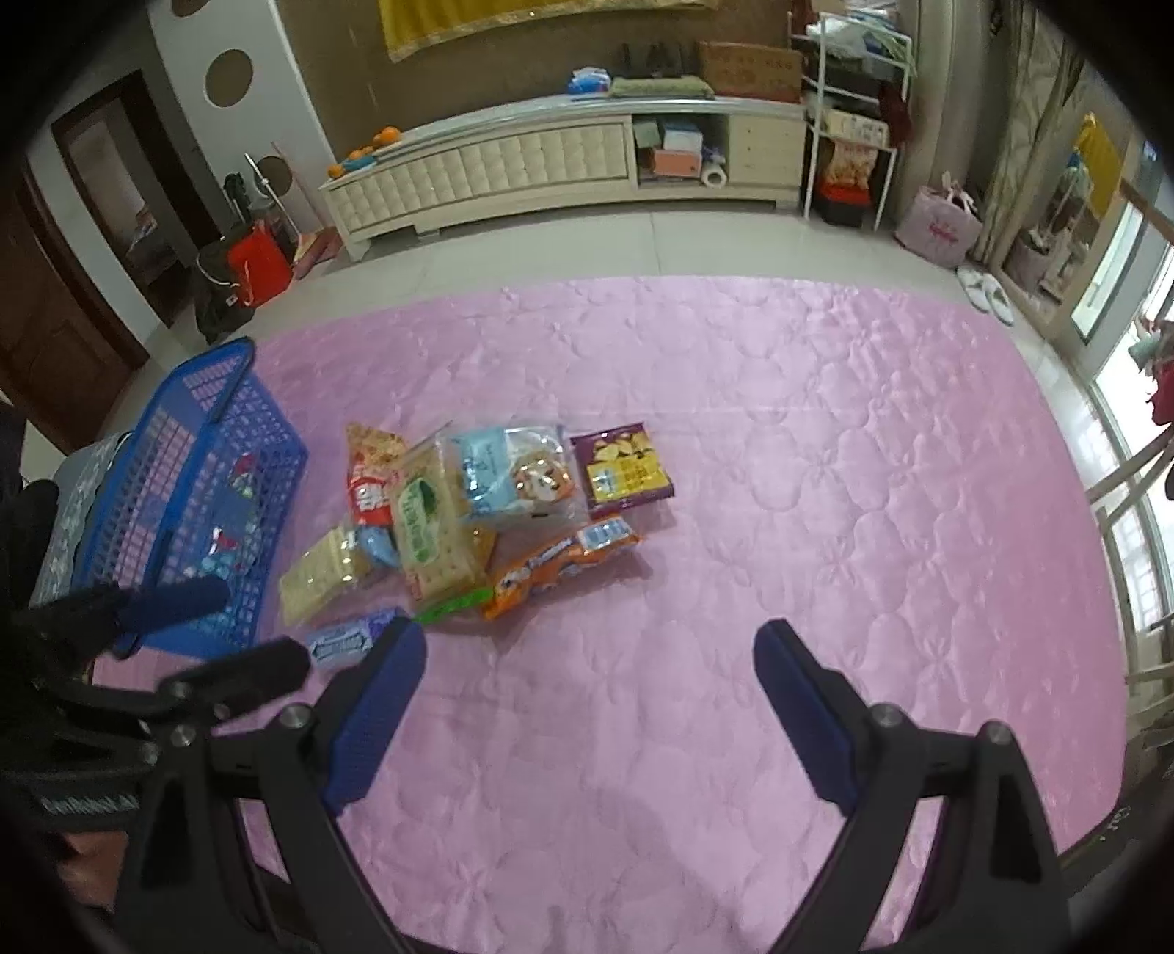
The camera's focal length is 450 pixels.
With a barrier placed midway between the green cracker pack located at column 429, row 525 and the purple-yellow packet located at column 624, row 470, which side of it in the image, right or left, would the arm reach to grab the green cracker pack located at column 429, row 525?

left

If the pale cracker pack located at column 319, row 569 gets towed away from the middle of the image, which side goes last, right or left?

right

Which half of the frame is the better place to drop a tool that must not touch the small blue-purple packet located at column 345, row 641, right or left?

right

